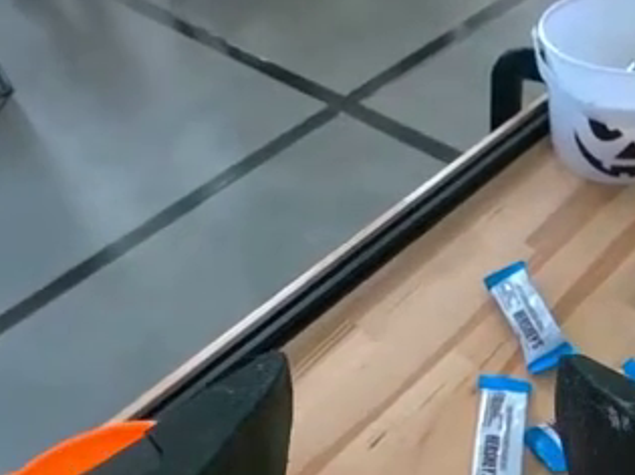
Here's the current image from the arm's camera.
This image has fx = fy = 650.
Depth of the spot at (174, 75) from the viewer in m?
2.73
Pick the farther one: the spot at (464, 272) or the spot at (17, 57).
spot at (17, 57)
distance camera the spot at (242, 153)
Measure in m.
2.23
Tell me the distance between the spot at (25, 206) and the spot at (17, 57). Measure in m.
1.19
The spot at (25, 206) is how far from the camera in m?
2.25
